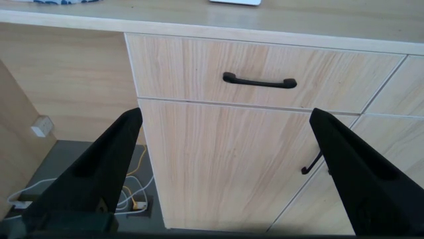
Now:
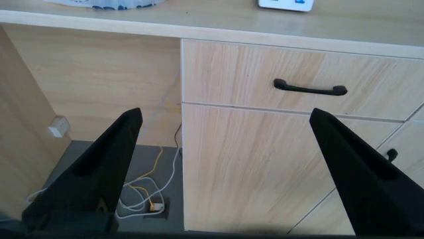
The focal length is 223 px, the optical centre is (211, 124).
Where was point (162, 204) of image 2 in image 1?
[145, 203]
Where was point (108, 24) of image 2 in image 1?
[50, 19]
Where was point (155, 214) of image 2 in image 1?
[138, 213]
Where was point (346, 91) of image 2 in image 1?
[296, 84]
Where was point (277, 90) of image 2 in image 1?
[228, 84]
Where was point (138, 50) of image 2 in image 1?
[116, 48]
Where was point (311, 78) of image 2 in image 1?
[260, 71]
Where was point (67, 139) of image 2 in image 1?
[52, 138]
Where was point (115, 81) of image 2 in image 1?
[96, 81]
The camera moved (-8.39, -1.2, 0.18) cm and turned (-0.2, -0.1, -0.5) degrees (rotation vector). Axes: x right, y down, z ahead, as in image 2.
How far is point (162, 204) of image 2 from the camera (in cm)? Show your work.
Match in image 1: (145, 203)
Lens distortion: small
With the camera's turn undone = (145, 203) rotated by (0.2, 0.1, 0.5) degrees = (145, 202)
Parallax in x = 145 − 162 = -17 px
Pixels from centre = 145 − 211 = -66 px
Depth = (focal length × move right − pixels from centre × move ahead) / parallax = (223 × (-8.39) − (-66) × 0.18) / (-17) = (-1870.97 − (-11.88)) / (-17) = -1859.09 / (-17) = 109.4 cm
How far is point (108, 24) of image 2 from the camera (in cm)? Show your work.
Match in image 1: (50, 19)
Lens distortion: small
With the camera's turn undone = (50, 19) rotated by (0.2, 0.1, 0.5) degrees = (51, 17)
Parallax in x = 51 − 108 = -57 px
Pixels from centre = 51 − 211 = -160 px
Depth = (focal length × move right − pixels from centre × move ahead) / parallax = (223 × (-8.39) − (-160) × 0.18) / (-57) = (-1870.97 − (-28.8)) / (-57) = -1842.17 / (-57) = 32.3 cm
